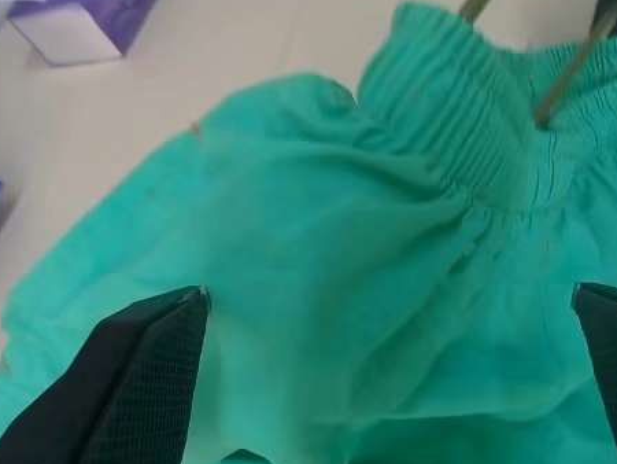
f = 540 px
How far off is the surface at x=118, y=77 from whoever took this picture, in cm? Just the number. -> 48.9
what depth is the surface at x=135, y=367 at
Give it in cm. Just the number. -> 7.3
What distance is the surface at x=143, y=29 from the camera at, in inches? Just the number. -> 20.6
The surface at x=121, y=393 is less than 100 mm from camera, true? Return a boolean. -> True
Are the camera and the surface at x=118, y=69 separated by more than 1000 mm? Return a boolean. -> False
